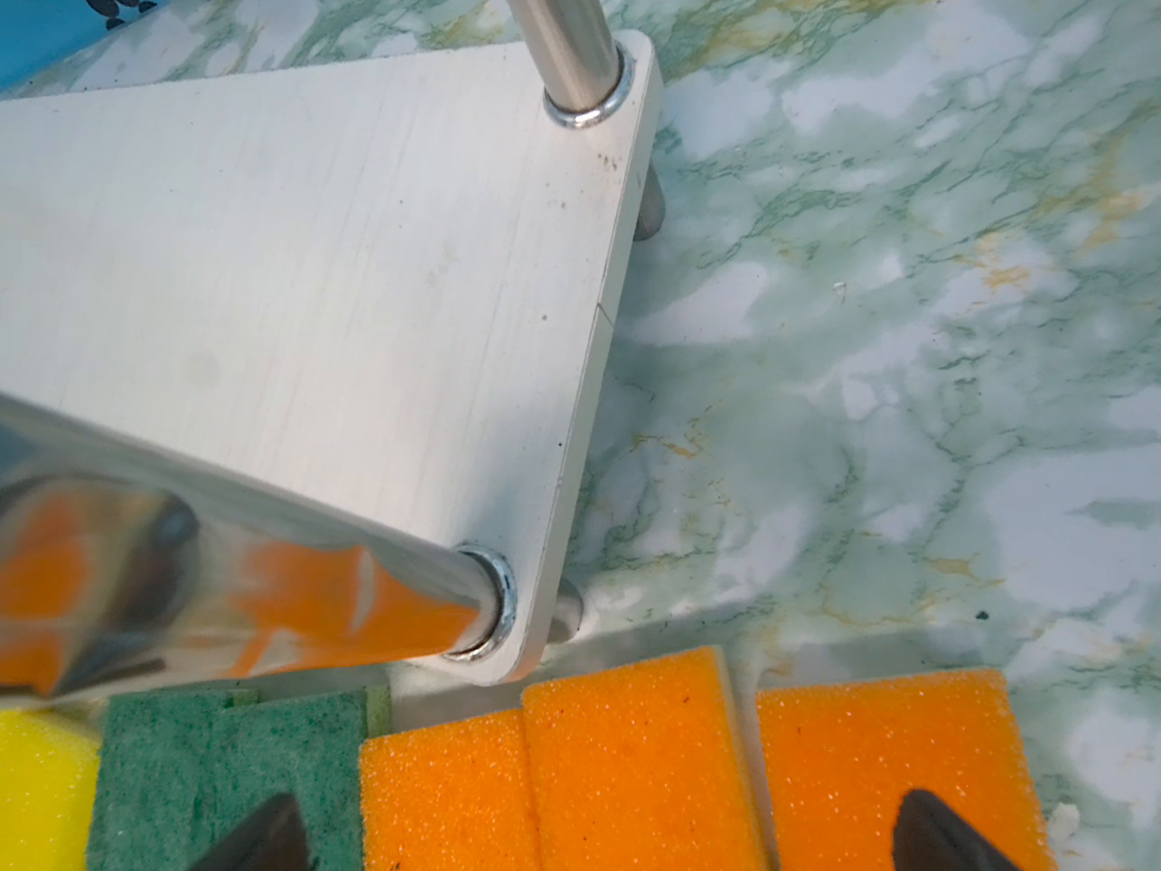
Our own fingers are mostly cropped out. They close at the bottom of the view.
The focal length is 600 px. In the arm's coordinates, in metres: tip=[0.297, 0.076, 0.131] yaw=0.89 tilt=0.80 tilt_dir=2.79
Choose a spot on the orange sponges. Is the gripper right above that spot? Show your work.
Orange sponges: pixel (621, 843)
Going straight down, the gripper lands at: (692, 743)
Gap right in the image ≈ -0.024 m
Gap up in the image ≈ -0.028 m
Image right, in the arm's axes = (cos(yaw), sin(yaw)) = (cos(0.89), sin(0.89)) = (0.629, 0.777)
Image up, in the arm's axes = (-sin(yaw), cos(yaw)) = (-0.777, 0.629)
Move = gap right × image right + gap up × image up = -0.024 × (0.629, 0.777) + (-0.028) × (-0.777, 0.629) = (0.007, -0.036) m
Goal = tip + move = (0.297, 0.076) + (0.007, -0.036) = (0.304, 0.040) m
Distance to move = √(0.007² + (-0.036)²) = 0.037 m
Lined up (within 0.02 m)? 0.037 ≥ 0.02, so no
